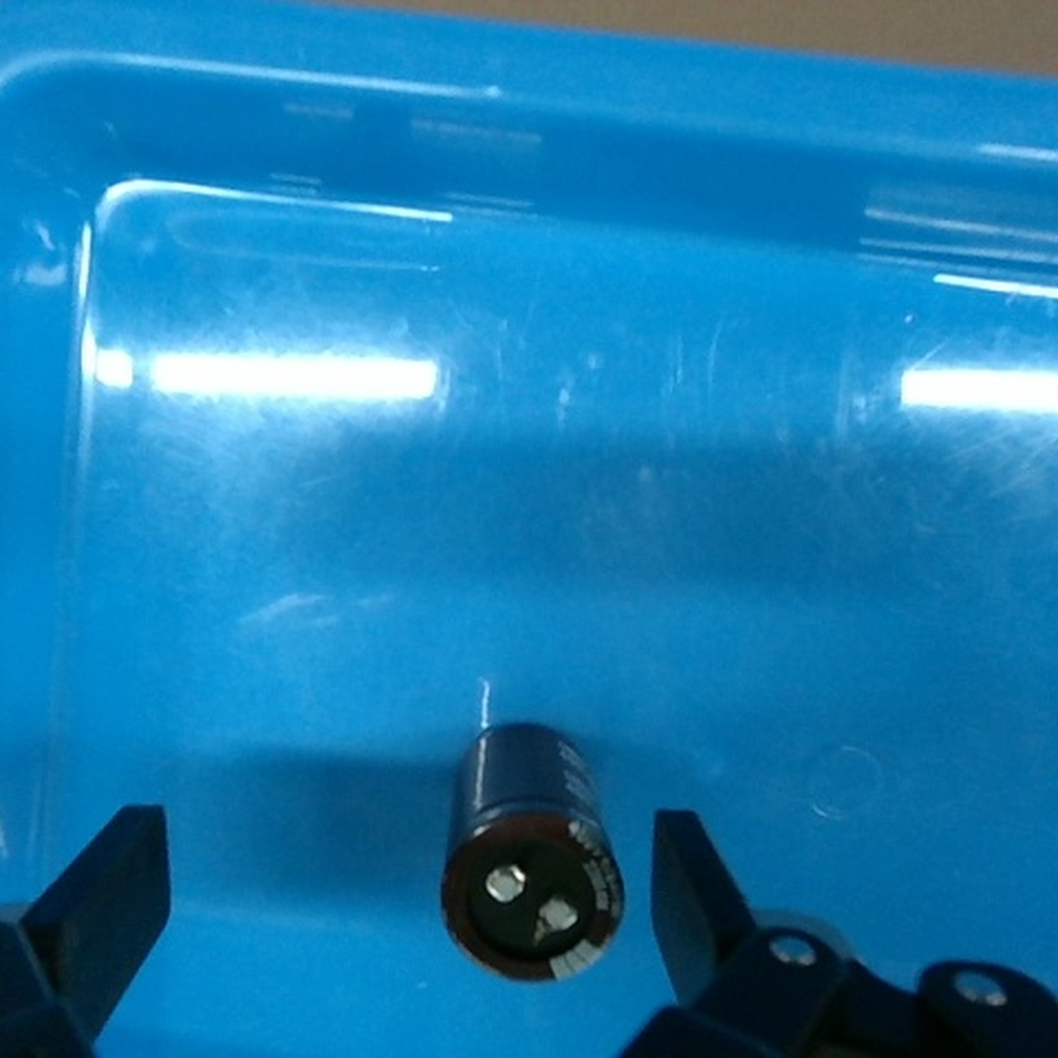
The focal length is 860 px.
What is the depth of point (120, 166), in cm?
16.7
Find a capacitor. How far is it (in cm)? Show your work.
Location: (530, 849)
Endpoints: (448, 853), (611, 853)
Size in pixels = 611 - 448 = 163 px
Actual size ≈ 2.7 cm
Depth = focal length * actual size / size in pixels = 860 * 2.7 / 163 = 14.2 cm
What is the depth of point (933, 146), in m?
0.142
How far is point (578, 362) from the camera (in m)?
0.175
